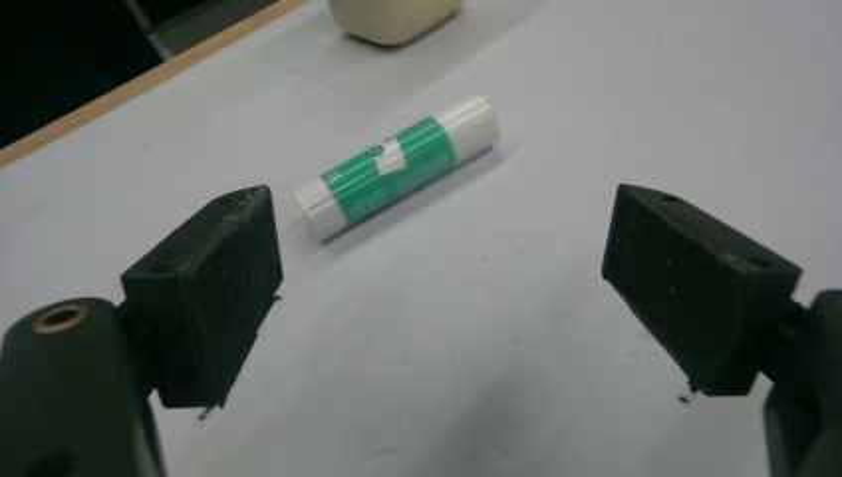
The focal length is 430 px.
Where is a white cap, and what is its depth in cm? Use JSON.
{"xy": [465, 120], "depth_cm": 19.2}
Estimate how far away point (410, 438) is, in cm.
13.2
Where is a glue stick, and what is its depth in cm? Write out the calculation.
Pixel: (358, 187)
Opposite edges: (308, 216), (492, 111)
Span in pixels = √((492 − 308)² + (216 − 111)²) = 212 px
Actual span ≈ 9.5 cm
Distance = focal length × actual span ÷ span in pixels = 430 × 9.5 ÷ 212 = 19.3 cm
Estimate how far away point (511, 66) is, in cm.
25.6
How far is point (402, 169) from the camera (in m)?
0.184
